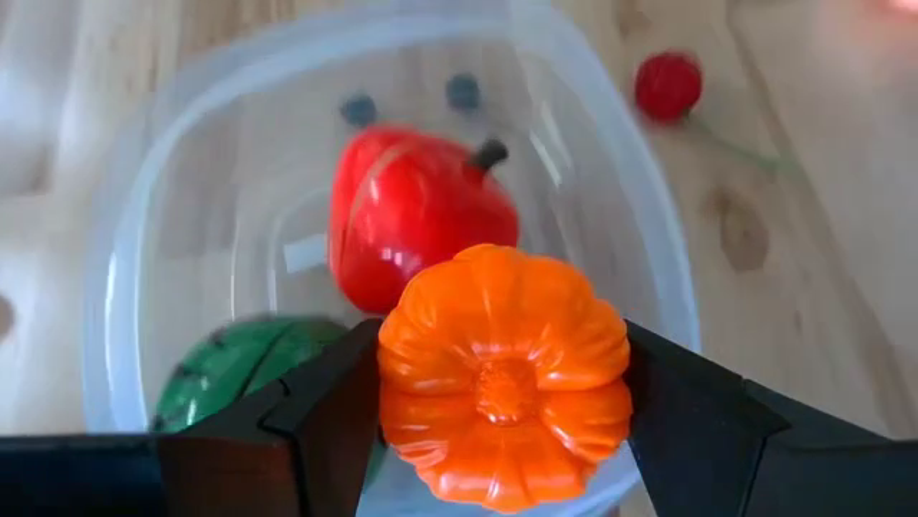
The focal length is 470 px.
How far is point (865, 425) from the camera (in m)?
0.145
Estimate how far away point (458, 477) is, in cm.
8.4
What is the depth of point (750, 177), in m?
0.175
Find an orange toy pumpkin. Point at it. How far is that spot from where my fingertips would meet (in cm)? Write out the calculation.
Where the fingertips would meet: at (505, 343), depth ≈ 11.0 cm
Orange toy pumpkin: at (505, 410), depth ≈ 8.4 cm
Ahead = object depth - fingertip depth = 8.4 - 11.0 = -2.6 cm
Right of the fingertips ≈ -0.2 cm
Down from the fingertips ≈ 0.8 cm
Total distance = √(ahead² + right² + down²) = √((-2.6)² + (-0.2)² + 0.8²) = 2.7 cm
